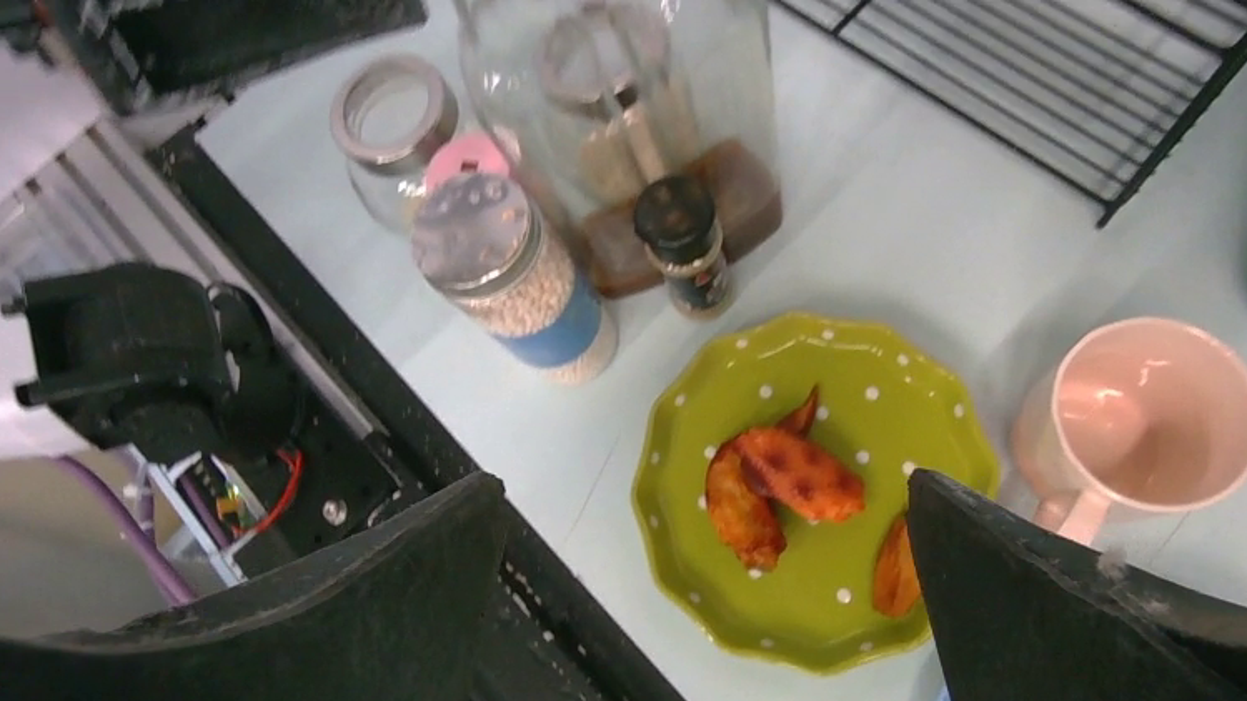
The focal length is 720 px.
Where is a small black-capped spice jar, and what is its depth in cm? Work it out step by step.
Position in the image: (673, 215)
Endpoints: (653, 264), (719, 231)
Size in the image = √((719 − 653)² + (264 − 231)²) = 74 px
Actual size ≈ 3.8 cm
Distance = focal length × actual size ÷ size in the image = 720 × 3.8 ÷ 74 = 37.0 cm
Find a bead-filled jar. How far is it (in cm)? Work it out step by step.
Position in the image: (486, 248)
Endpoints: (470, 315), (562, 247)
Size in the image = √((562 − 470)² + (315 − 247)²) = 114 px
Actual size ≈ 5.3 cm
Distance = focal length × actual size ÷ size in the image = 720 × 5.3 ÷ 114 = 33.5 cm
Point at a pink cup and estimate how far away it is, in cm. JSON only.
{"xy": [1139, 425], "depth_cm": 38.5}
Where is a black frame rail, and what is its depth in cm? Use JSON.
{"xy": [1086, 79], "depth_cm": 45.0}
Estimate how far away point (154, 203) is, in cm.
52.4
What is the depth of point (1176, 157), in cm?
42.9
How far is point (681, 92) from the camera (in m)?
0.31
